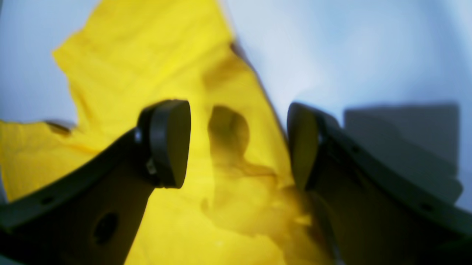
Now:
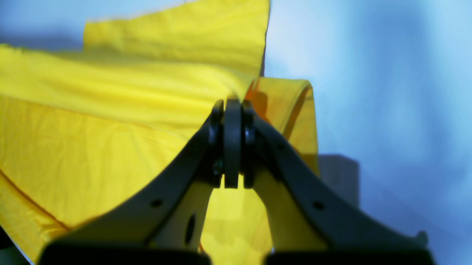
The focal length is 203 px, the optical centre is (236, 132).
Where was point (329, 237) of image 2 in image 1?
on the gripper
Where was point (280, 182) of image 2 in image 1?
on the gripper
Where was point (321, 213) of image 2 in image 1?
on the gripper
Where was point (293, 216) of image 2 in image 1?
on the gripper
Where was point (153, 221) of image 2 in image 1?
on the gripper
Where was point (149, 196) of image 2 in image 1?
on the gripper
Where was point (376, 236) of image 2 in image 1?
on the gripper
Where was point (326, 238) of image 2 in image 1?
on the gripper
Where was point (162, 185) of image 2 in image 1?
on the gripper
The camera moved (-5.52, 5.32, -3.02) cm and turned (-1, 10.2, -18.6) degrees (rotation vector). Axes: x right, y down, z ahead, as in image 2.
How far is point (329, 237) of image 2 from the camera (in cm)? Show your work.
Same point in image 1: it moves with the camera, so can't triangulate
Depth ≈ 4.8 cm
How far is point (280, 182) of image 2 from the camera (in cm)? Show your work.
Same point in image 1: it moves with the camera, so can't triangulate
Depth ≈ 6.9 cm
